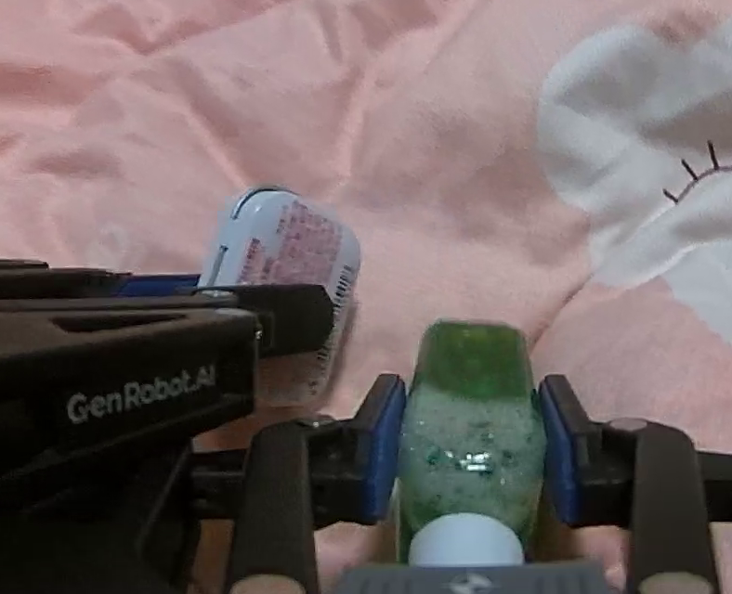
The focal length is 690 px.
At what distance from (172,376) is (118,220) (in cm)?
15.6

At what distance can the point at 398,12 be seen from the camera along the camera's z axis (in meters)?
0.270

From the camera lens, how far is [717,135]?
0.731 ft

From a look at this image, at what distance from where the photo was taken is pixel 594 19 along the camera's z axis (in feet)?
0.765

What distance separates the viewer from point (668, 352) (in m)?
0.174

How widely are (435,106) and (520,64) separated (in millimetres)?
35

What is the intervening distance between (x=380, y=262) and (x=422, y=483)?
12.4 centimetres

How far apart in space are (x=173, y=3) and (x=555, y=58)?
0.194m

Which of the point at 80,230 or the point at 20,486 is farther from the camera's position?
the point at 80,230

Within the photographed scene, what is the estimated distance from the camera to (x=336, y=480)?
0.099 m

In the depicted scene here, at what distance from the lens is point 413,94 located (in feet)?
0.826

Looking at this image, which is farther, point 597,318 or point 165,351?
point 597,318

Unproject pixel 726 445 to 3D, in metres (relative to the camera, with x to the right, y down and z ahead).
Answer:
(0.084, 0.037, 0.147)

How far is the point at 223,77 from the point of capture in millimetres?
263

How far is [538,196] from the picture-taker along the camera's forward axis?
234mm

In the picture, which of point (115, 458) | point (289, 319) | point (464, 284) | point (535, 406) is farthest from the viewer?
point (464, 284)

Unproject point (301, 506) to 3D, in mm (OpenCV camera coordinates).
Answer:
(-8, 25, 80)

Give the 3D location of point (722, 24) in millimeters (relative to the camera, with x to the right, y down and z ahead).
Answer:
(129, -99, 216)

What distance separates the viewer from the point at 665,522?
69 millimetres

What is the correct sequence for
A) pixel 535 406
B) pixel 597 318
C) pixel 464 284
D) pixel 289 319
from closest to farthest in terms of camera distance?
1. pixel 535 406
2. pixel 289 319
3. pixel 597 318
4. pixel 464 284

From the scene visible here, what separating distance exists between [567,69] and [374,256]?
3.74 inches

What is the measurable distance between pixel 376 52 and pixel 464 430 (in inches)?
7.59
